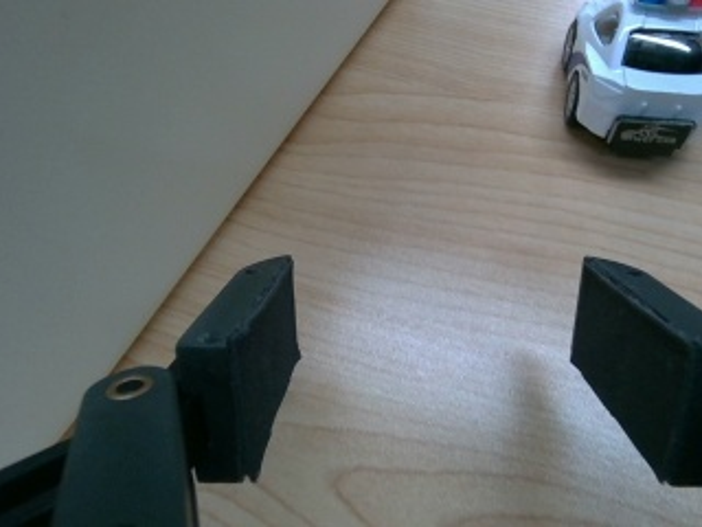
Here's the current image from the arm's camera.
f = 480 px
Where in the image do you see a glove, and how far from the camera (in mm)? I can't spot any glove.
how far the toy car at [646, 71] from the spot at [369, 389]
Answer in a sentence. The 3D distance between the toy car at [646, 71] and the spot at [369, 389] comes to 118 millimetres.
